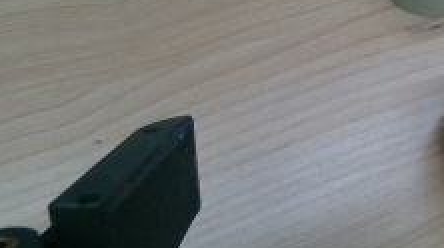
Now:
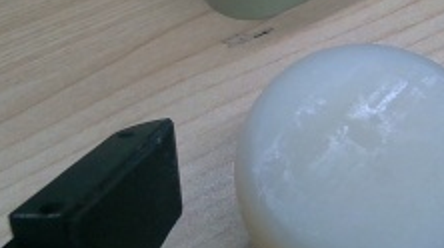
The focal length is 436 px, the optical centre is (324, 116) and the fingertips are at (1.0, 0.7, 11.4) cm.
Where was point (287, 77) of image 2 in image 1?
out of view
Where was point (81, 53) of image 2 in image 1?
[301, 23]
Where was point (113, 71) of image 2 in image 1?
[326, 39]
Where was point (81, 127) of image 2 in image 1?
[308, 74]
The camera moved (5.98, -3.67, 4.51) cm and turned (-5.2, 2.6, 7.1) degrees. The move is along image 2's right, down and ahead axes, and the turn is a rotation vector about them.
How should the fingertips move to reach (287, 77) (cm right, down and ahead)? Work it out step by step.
Same point in image 1: out of view, so can't triangulate
Estimated depth: about 11.1 cm
Right of the camera = (x - centre x) * depth / focal length = (287 - 324) * 11.1 / 436 = -0.9 cm
Down from the camera = (y - centre y) * depth / focal length = (77 - 116) * 11.1 / 436 = -1.0 cm
From the fingertips = (right, down, depth) - fingertips = (-0.9, -1.0, 11.1) - (1.0, 0.7, 11.4) = (-1.9, -1.7, -0.3) cm
Would closing now pinch that exact spot? maybe
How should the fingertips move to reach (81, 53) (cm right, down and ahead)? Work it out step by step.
Same point in image 1: (301, 23)
Lens distortion: small
With the camera's turn undone = (301, 23) rotated by (5.2, -2.6, -7.1) degrees = (266, -15)
Shift in x = 266 - 81 = 185 px
Pixels from centre = 266 - 324 = -58 px
Depth = (focal length * move right - pixels from centre * move ahead) / shift = (436 * 5.98 - (-58) * 4.51) / 185 = (2607.28 - (-261.58)) / 185 = 2868.86 / 185 = 15.5 cm
Right of the camera = (x - centre x) * depth / focal length = (81 - 324) * 15.5 / 436 = -8.6 cm
Down from the camera = (y - centre y) * depth / focal length = (53 - 116) * 15.5 / 436 = -2.2 cm
From the fingertips = (right, down, depth) - fingertips = (-8.6, -2.2, 15.5) - (1.0, 0.7, 11.4) = (-9.6, -2.9, 4.1) cm
Would closing now pinch that exact spot? no
